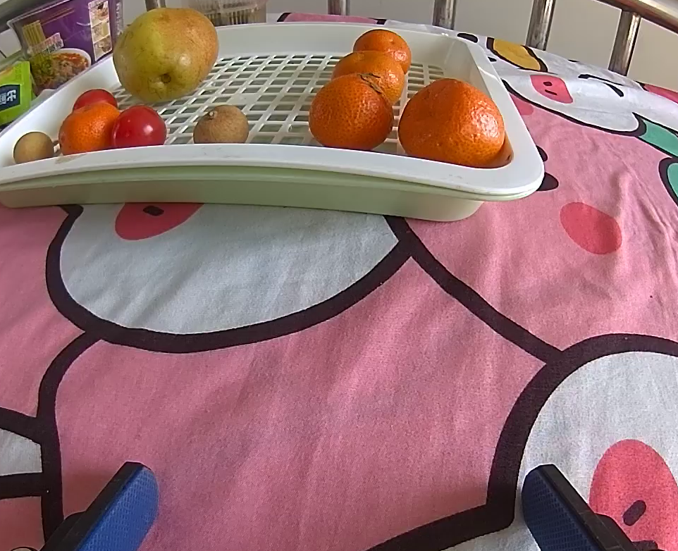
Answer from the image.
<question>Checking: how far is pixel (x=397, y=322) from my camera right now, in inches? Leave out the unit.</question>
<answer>5.7</answer>
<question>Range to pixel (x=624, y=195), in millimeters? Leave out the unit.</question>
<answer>215</answer>
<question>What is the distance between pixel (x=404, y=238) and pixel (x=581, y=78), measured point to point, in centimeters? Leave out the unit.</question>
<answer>34.0</answer>
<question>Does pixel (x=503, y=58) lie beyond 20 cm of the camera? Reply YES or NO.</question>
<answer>YES</answer>
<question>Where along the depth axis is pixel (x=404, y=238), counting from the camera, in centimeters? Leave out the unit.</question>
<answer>17.7</answer>
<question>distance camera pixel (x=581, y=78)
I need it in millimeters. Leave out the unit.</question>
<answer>356</answer>
